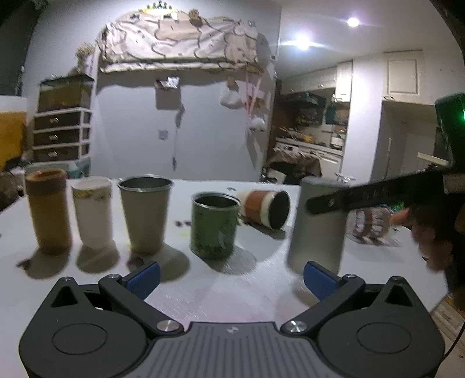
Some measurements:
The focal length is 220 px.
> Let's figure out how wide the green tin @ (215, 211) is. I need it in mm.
roughly 66mm
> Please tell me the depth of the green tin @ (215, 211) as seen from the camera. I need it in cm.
roughly 28.9cm
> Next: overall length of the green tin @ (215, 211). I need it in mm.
roughly 106mm
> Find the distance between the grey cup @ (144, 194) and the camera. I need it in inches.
roughly 10.2in
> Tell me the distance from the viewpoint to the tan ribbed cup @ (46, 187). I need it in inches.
roughly 8.4in
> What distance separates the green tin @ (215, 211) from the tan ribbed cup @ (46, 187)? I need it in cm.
roughly 24.7cm
